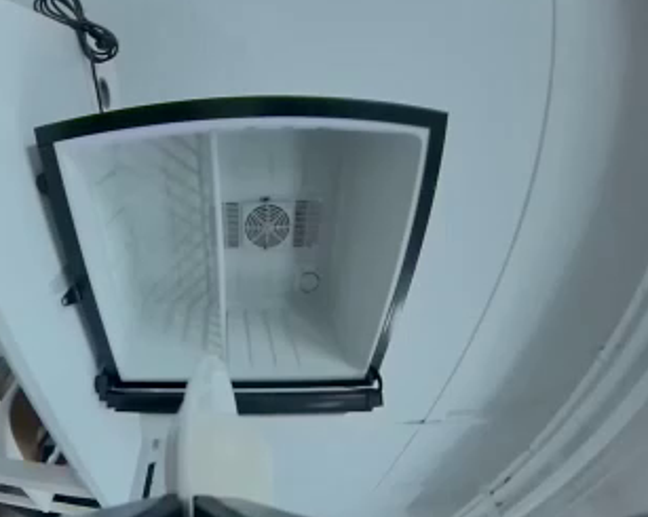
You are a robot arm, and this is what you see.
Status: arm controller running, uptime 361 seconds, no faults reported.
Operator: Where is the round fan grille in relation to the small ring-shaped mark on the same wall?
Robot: The fan grille is above the small ring-shaped mark, slightly to its left.
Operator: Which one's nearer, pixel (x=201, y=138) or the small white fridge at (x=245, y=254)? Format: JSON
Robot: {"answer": "pixel (x=201, y=138)"}
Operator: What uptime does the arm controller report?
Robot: The arm controller reports an uptime of 361 seconds.
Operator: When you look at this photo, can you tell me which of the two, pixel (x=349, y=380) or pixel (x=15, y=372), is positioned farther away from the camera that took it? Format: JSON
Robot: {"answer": "pixel (x=349, y=380)"}
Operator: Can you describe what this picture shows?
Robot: A wide-angle view looks into an empty, open compartment with a dark rim and a vent in its back wall, with pale surfaces around it and part of a gripper at the bottom edge.
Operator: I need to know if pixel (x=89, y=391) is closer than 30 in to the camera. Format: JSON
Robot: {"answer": true}
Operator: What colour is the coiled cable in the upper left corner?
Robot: Black
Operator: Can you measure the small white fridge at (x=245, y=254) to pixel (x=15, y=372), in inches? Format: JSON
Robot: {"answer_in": 17.7}
